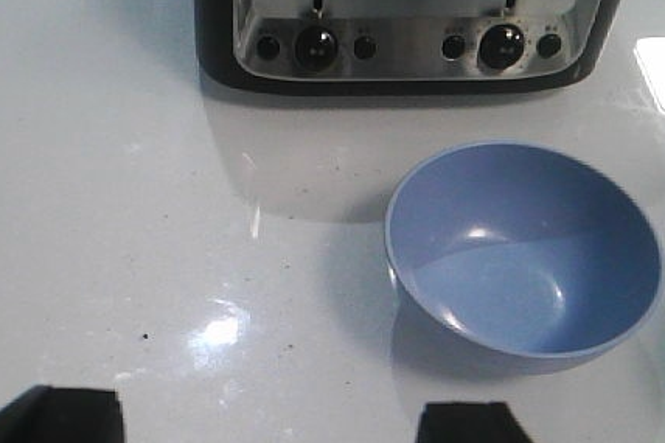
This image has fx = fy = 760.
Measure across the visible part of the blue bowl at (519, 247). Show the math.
Actual size ≈ 13.3 cm
Edges: (423, 163), (622, 339)
Size in pixels = sqrt((622 - 423)^2 + (339 - 163)^2) = 266 px
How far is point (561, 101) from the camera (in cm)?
51.8
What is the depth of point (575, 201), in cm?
41.7
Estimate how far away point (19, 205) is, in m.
0.46
